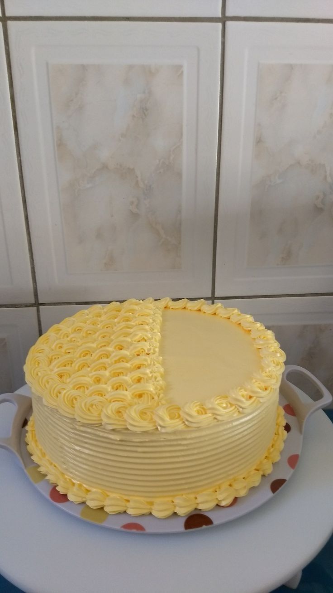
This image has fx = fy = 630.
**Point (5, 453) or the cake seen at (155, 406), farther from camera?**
point (5, 453)

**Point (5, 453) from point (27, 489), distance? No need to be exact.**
63 mm

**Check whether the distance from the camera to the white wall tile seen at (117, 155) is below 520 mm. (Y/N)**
N

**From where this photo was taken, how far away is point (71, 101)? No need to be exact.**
708 mm

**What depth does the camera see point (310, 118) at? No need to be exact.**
738 mm

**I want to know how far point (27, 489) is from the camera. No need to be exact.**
613 mm

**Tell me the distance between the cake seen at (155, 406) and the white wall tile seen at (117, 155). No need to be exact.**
318 mm

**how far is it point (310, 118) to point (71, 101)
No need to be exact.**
277 mm

